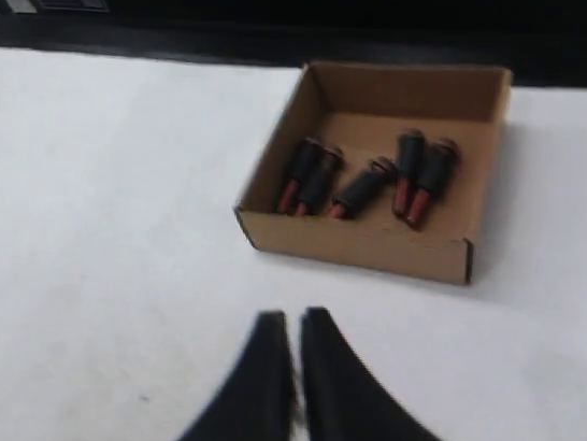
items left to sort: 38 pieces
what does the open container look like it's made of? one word cardboard
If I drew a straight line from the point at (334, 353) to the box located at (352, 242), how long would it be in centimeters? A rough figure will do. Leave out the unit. 26
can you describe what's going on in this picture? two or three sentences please an open brown box sits on a whitish surface, with several black and red cylindrical things lying inside it. the dark tips of what look like gripper fingers poke in at the bottom, and the area along the top is dark.
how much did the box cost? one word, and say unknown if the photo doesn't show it unknown
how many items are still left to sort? 38 pieces
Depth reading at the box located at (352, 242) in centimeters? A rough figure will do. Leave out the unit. 36
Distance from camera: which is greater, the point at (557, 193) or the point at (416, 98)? point at (416, 98)
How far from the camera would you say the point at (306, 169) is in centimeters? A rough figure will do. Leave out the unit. 43
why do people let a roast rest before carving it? resting helps the meat hold on to its juices when it's cut.
